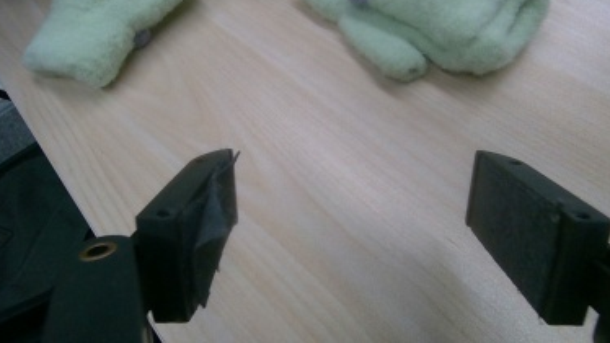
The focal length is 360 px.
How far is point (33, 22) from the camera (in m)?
0.228
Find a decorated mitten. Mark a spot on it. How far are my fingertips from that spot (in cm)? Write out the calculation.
Where the fingertips would meet: pixel (346, 167), depth ≈ 11.2 cm
Decorated mitten: pixel (447, 7), depth ≈ 14.6 cm
Ahead = object depth − fingertip depth = 14.6 − 11.2 = 3.4 cm
Right of the fingertips ≈ 4.5 cm
Down from the fingertips ≈ -6.4 cm
Straight-line distance = √(ahead² + right² + down²) = √(3.4² + 4.5² + (-6.4)²) = 8.5 cm
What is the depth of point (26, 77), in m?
0.201
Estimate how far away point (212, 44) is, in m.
0.196
